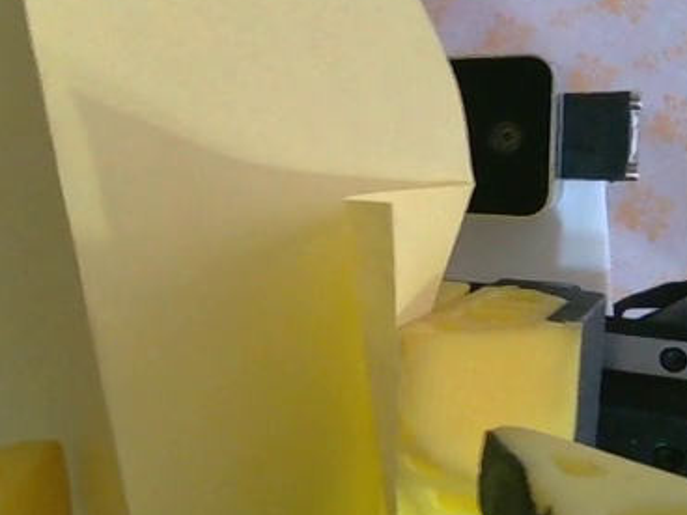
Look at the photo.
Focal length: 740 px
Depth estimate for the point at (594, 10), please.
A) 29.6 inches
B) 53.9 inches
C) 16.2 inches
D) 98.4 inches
A)
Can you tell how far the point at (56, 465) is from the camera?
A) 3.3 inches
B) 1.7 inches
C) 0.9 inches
A)
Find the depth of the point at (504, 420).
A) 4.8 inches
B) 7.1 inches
A)
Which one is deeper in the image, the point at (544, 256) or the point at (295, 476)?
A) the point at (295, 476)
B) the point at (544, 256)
B)
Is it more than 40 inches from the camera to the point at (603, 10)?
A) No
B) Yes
A)
